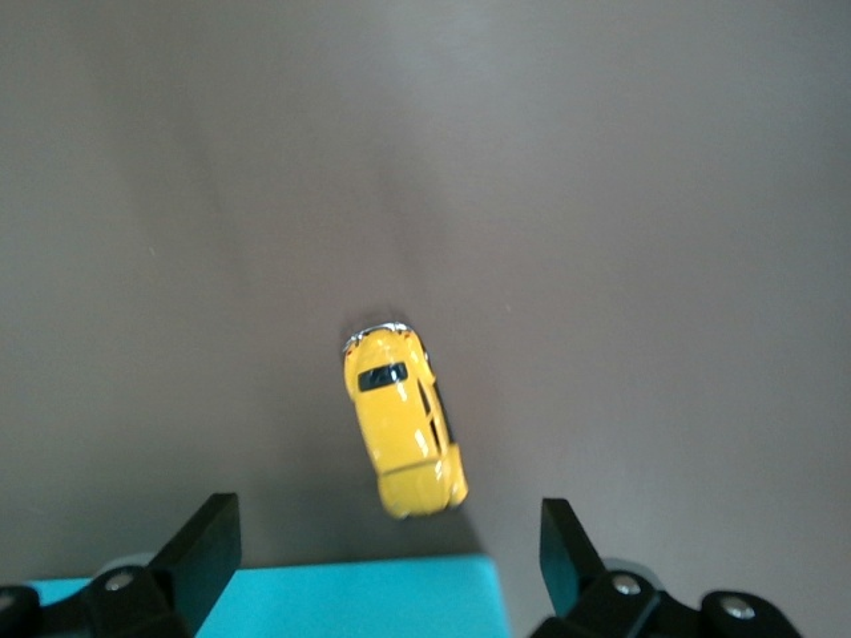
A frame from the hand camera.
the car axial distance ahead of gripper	9.8 centimeters
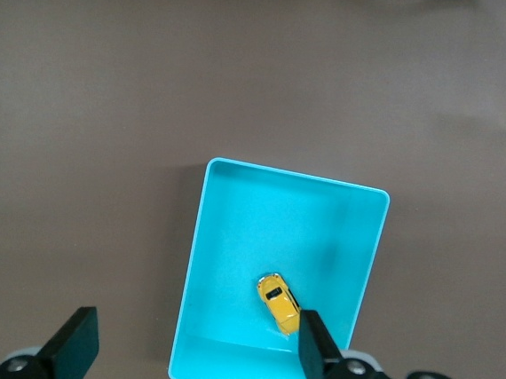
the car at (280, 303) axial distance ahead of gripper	35.4 centimeters
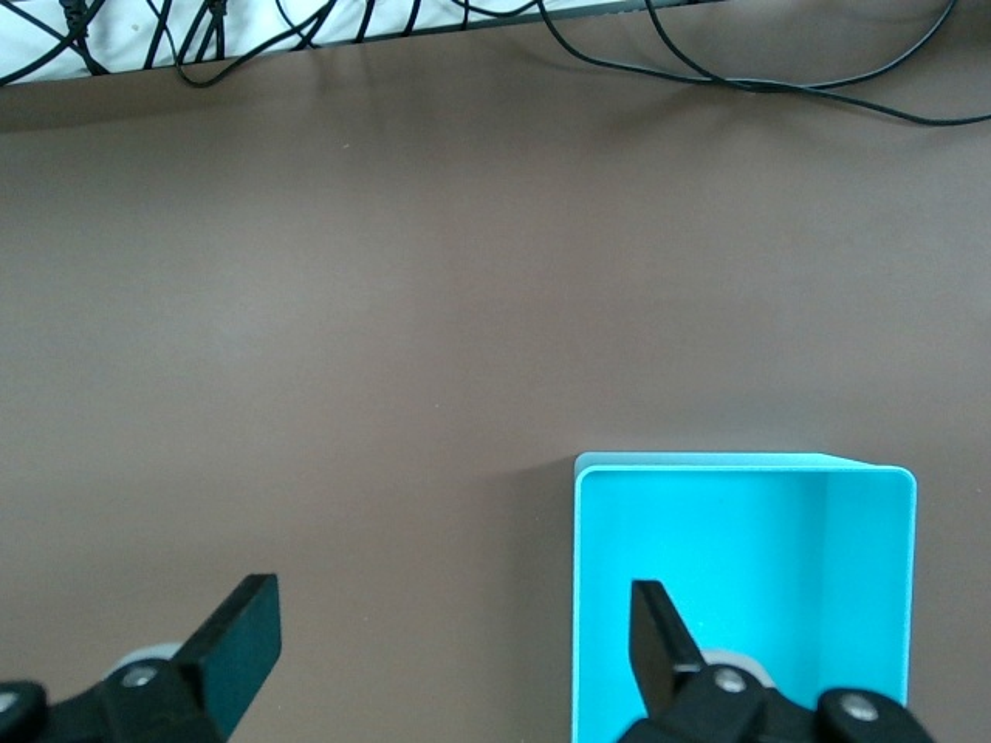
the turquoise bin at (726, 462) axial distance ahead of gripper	28.7 centimeters
